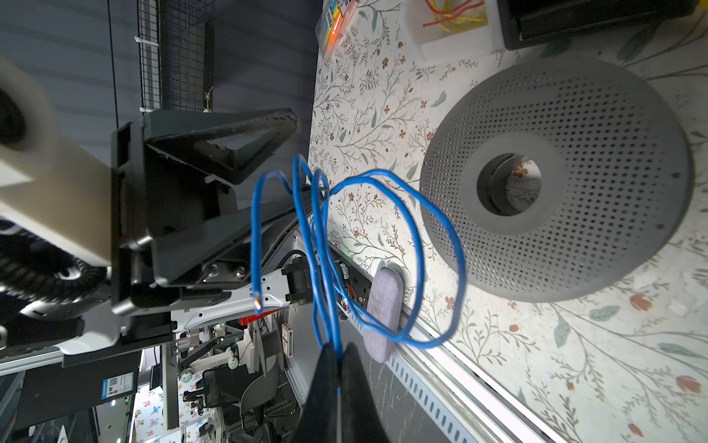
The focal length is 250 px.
For this image, determine the depth of the point at <296, 41>.
roughly 670 mm
Quick one: depth of the point at <141, 260>?
roughly 123 mm
How much is the distance from the point at <83, 85> to the point at <451, 213>?
roughly 708 mm
Camera-to-point at <173, 262> range?
roughly 111 mm
Could you estimate how far the point at <372, 296> is from the camera?
roughly 446 mm
how far away is the point at <83, 85> from the camera in this shot
roughly 489 mm
